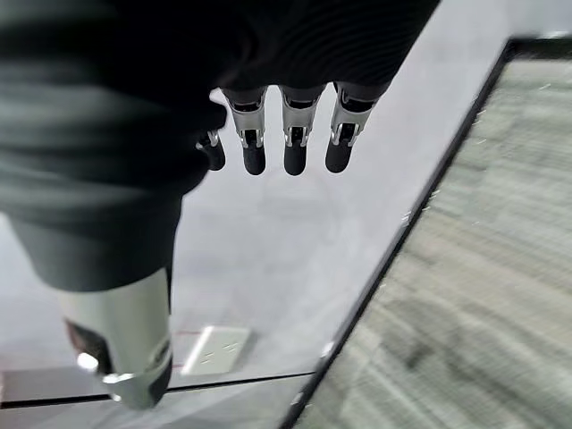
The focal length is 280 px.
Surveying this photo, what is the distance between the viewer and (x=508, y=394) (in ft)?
1.549

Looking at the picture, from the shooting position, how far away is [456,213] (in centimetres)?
61.5

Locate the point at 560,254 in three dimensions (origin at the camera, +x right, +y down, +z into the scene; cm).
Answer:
(50.4, 4.6, 48.7)

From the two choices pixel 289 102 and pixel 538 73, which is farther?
pixel 538 73

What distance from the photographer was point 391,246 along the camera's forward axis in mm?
610

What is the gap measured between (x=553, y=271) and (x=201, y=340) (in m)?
0.604

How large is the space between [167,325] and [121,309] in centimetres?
1.8

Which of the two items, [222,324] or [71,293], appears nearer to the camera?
[71,293]

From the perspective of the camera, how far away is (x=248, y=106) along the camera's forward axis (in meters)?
0.122

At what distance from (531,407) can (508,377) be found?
5.0 centimetres

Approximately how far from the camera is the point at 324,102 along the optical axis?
0.361 metres

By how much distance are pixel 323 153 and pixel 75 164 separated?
377 millimetres

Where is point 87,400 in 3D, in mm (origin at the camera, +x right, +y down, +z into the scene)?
(-233, 218, 356)

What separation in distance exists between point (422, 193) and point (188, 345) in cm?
52.7

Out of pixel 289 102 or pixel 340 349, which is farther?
pixel 340 349

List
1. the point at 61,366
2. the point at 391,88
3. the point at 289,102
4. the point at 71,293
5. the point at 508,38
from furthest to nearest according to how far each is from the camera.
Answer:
the point at 508,38 > the point at 391,88 > the point at 61,366 > the point at 289,102 > the point at 71,293

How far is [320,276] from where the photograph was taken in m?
0.518

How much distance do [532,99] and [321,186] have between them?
54.4 cm

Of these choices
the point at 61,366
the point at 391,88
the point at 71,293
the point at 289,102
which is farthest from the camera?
the point at 391,88

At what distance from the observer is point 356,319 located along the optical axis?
0.664 meters

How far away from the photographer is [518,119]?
0.594 m

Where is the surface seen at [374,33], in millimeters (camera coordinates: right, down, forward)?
(24, -46, 67)

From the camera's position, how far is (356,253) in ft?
1.800
